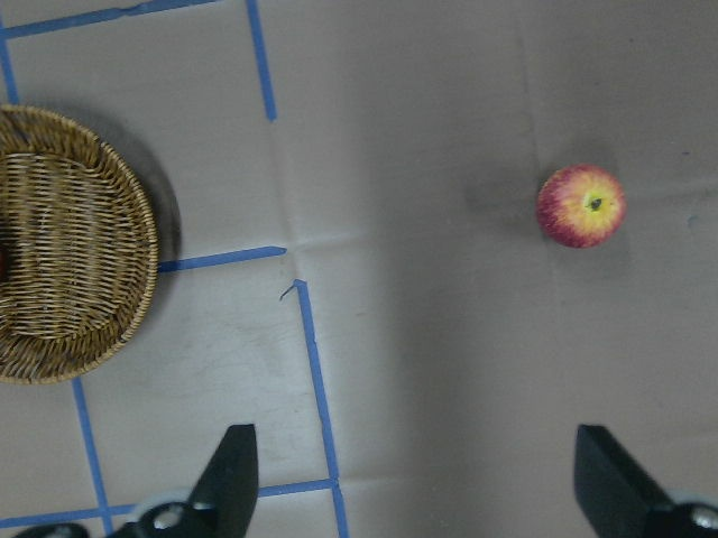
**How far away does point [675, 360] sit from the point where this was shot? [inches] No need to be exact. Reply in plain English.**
About 20 inches.

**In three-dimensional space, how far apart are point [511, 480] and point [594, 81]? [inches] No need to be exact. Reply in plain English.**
About 15 inches, straight-line.

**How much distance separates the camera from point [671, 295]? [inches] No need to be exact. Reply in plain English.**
That's 19 inches.

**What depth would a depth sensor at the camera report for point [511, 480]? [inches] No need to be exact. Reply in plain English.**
The camera is 20 inches from point [511, 480].

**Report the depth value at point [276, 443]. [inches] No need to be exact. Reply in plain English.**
Approximately 20 inches.

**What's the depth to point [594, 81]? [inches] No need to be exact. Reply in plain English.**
About 18 inches from the camera.

